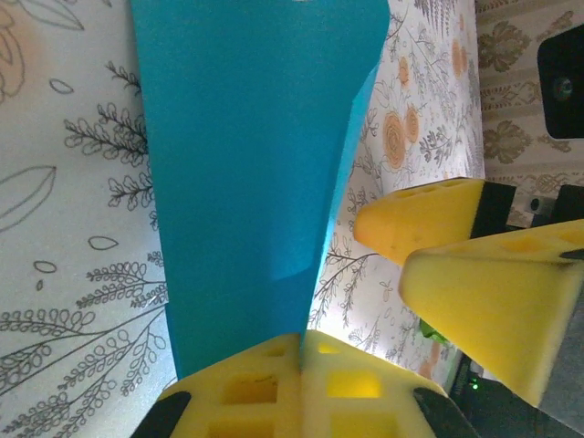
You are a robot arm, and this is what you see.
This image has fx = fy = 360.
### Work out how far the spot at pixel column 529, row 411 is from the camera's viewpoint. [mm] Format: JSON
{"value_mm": 346}

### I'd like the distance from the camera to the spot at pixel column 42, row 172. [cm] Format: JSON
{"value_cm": 7.7}

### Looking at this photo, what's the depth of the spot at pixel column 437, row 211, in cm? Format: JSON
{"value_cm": 16.5}

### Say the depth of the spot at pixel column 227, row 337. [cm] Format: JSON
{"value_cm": 10.4}

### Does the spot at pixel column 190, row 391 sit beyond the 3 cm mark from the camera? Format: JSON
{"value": true}

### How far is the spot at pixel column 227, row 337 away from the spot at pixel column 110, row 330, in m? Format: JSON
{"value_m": 0.031}

